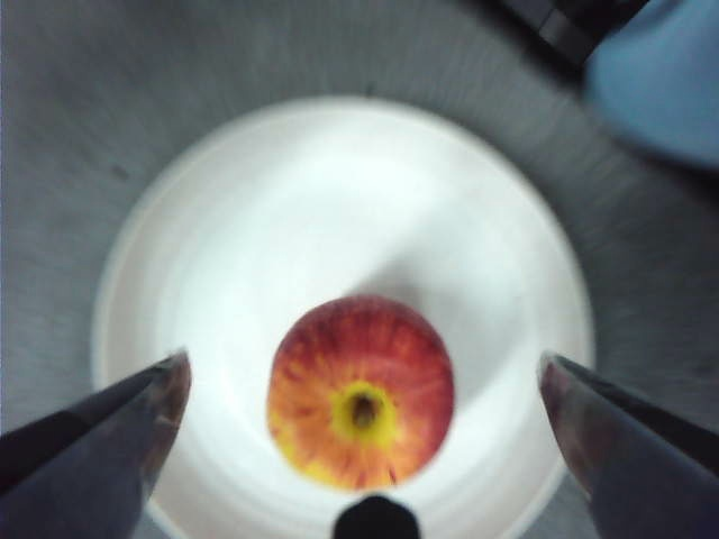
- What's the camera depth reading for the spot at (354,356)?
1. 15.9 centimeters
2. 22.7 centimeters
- 1.
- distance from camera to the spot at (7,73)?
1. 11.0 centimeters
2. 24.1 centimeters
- 2.
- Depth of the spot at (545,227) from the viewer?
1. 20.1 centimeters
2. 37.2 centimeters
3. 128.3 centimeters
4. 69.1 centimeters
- 1.
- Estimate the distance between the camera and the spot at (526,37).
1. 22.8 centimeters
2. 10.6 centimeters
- 1.
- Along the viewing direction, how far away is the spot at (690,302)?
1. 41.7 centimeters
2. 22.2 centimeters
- 2.
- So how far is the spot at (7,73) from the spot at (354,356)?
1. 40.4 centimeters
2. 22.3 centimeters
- 2.
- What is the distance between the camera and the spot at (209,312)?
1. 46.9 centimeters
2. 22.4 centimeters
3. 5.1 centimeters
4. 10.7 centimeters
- 2.
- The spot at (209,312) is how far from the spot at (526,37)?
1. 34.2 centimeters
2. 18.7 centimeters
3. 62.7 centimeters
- 2.
